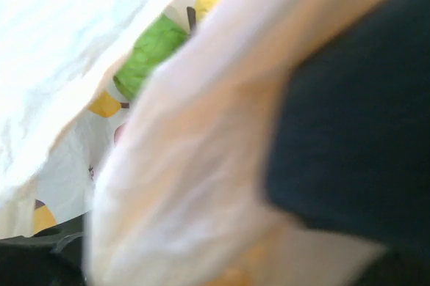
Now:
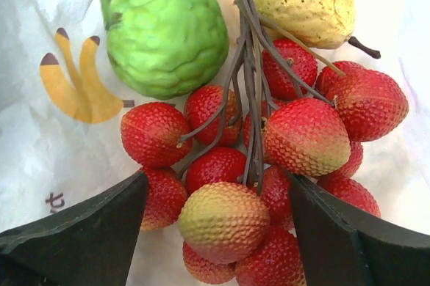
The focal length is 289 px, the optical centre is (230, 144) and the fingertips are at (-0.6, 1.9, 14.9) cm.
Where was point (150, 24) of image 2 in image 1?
[144, 59]
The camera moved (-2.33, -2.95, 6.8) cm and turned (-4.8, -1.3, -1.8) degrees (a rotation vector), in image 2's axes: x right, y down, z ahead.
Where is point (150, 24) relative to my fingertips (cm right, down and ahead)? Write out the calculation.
Match in image 1: (144, 59)
Lens distortion: small
Without the rotation = (144, 59) rotated by (4.8, 1.3, 1.8) degrees = (152, 30)
Shift in y = 30 − 24 = 6 px, too small to triangulate
Estimated depth ≈ 14.0 cm
Right of the camera = (x − centre x) × depth / focal length = (150 − 230) × 14.0 / 289 = -3.9 cm
Down from the camera = (y − centre y) × depth / focal length = (24 − 144) × 14.0 / 289 = -5.8 cm
Offset = (right, down, depth) − fingertips = (-3.9, -5.8, 14.0) − (-0.6, 1.9, 14.9) = (-3.3, -7.7, -0.9) cm
Between the fingers? no
